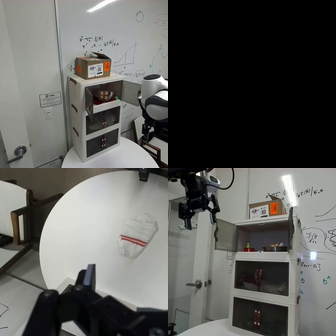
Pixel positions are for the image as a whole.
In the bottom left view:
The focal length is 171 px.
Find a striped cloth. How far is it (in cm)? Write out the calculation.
Position in the image: (137, 231)
Edges: (121, 254), (148, 214)
Apparent size = √((148 − 121)² + (254 − 214)²) = 48 px
Real size ≈ 22.3 cm
Distance from the camera = focal length × real size ÷ apparent size = 171 × 22.3 ÷ 48 = 79.4 cm
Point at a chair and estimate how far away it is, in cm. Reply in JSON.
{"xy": [2, 208], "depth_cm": 137.5}
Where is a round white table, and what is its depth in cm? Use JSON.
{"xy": [90, 226], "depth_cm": 87.2}
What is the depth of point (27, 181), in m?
1.75
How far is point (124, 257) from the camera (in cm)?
86.8
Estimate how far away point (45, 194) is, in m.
1.75
